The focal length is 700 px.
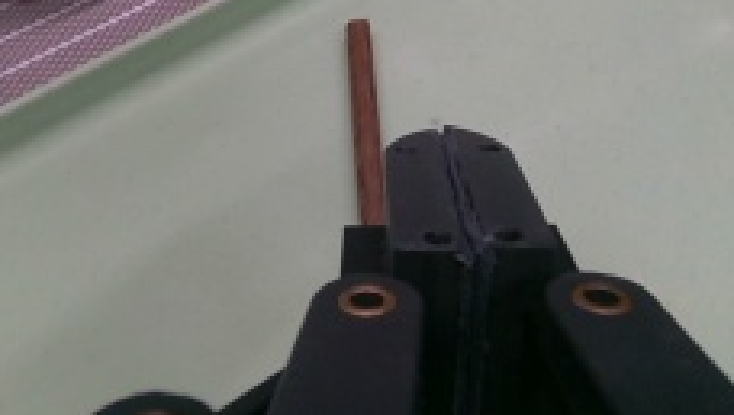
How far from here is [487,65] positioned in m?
0.19

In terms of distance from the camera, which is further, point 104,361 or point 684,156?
point 684,156

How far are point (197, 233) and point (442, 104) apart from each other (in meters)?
0.07

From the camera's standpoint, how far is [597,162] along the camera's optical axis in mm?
176

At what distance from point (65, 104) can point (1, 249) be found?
3.9cm

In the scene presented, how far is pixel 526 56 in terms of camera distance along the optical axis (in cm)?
19.3

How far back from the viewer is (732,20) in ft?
0.66

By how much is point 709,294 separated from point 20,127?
0.555 feet

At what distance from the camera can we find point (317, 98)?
185mm

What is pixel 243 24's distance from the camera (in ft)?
0.64

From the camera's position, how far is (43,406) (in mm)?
146

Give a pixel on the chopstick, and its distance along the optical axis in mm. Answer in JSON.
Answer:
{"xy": [362, 120], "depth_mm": 180}

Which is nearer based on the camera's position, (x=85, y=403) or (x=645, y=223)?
(x=85, y=403)

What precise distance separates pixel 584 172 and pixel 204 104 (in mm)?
100

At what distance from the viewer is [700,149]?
7.03 inches

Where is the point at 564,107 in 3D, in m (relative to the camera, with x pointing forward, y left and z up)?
(0.185, -0.053, 0.027)

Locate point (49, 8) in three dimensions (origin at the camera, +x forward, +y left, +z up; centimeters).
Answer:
(20.4, 9.5, 6.0)

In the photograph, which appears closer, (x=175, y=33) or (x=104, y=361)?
(x=104, y=361)
